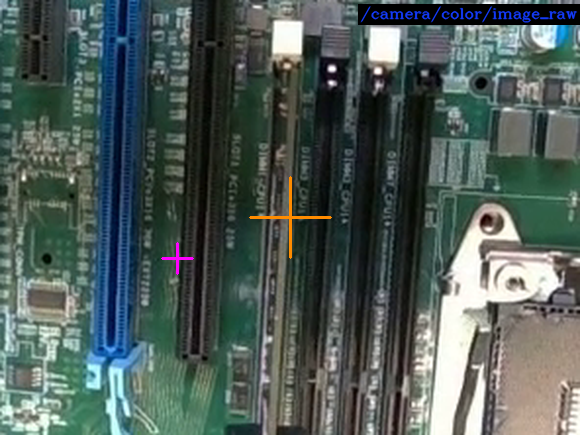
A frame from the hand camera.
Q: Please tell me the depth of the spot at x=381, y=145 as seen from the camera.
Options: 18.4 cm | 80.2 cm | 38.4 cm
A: 18.4 cm
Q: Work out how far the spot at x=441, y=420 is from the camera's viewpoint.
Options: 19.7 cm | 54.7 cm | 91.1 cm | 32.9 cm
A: 19.7 cm
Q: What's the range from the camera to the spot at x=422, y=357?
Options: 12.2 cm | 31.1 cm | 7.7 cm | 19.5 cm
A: 19.5 cm
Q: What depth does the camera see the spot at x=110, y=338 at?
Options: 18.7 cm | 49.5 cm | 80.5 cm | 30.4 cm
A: 18.7 cm
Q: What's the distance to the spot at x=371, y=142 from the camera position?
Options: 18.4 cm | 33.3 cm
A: 18.4 cm
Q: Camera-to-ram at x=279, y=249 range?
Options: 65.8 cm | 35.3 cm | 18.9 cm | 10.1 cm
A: 18.9 cm
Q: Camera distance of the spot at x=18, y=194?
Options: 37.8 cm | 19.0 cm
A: 19.0 cm
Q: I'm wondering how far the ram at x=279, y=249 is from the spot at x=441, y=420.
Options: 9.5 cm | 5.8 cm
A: 5.8 cm
